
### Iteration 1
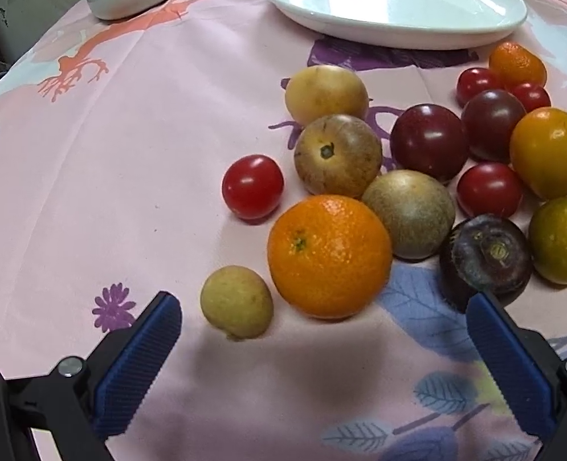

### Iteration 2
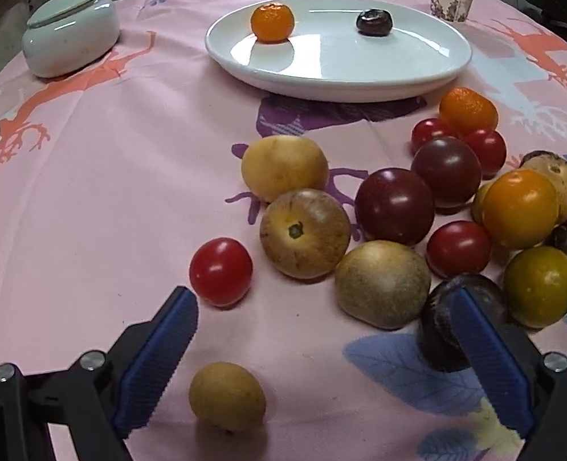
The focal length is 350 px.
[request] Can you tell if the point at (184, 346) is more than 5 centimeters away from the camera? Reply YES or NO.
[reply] YES
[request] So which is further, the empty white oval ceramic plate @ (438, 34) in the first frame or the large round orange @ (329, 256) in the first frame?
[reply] Of the two, the empty white oval ceramic plate @ (438, 34) in the first frame and the large round orange @ (329, 256) in the first frame, the farther is the empty white oval ceramic plate.
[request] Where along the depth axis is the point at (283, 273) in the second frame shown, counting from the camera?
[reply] The distance between the camera and the point at (283, 273) in the second frame shown comes out to 16.8 centimeters.
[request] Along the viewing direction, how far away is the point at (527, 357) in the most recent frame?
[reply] The point at (527, 357) in the most recent frame lies at roughly 6.7 centimeters from the camera.
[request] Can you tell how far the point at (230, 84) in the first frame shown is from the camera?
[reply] Seen from the camera, the point at (230, 84) in the first frame shown lies at a depth of 23.1 centimeters.
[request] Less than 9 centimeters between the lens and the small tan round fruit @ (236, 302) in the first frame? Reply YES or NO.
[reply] NO
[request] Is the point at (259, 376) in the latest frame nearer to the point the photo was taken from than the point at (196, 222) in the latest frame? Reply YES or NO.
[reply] YES
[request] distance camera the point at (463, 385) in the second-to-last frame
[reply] In camera coordinates, the point at (463, 385) in the second-to-last frame has a depth of 11.2 centimeters.
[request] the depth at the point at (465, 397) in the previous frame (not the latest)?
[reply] Measured from the camera, the point at (465, 397) in the previous frame (not the latest) is 10.9 centimeters away.
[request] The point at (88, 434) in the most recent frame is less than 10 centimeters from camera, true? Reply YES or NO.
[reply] YES
